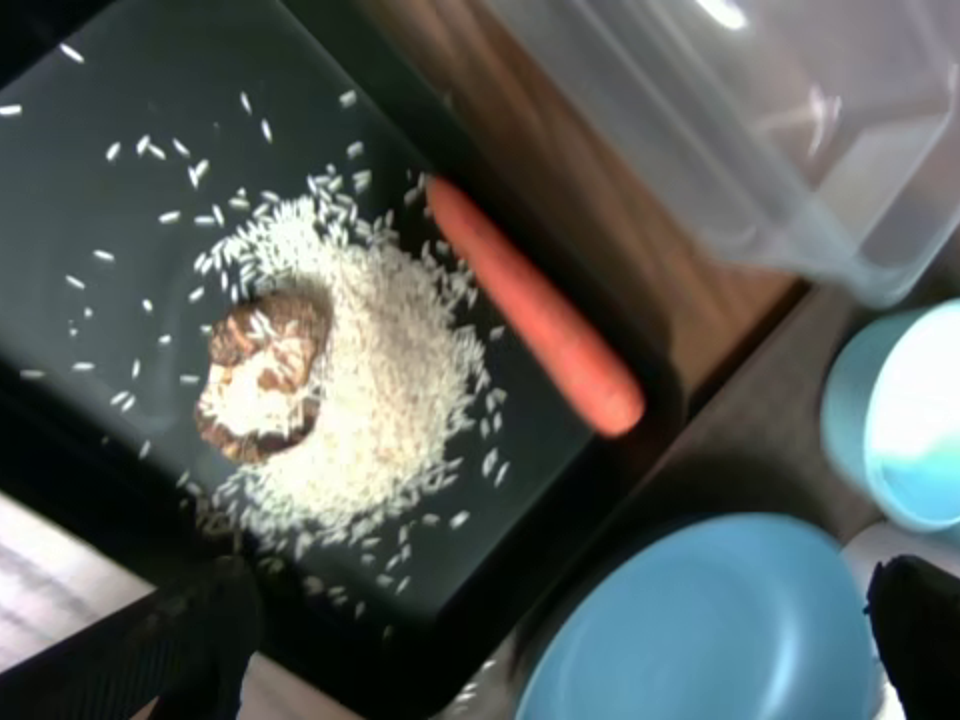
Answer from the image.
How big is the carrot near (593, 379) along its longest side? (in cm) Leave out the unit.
13.4
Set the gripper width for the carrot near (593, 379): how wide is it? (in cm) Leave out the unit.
2.5
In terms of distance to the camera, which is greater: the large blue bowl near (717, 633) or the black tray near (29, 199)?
large blue bowl
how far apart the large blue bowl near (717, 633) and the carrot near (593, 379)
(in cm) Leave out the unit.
17.6
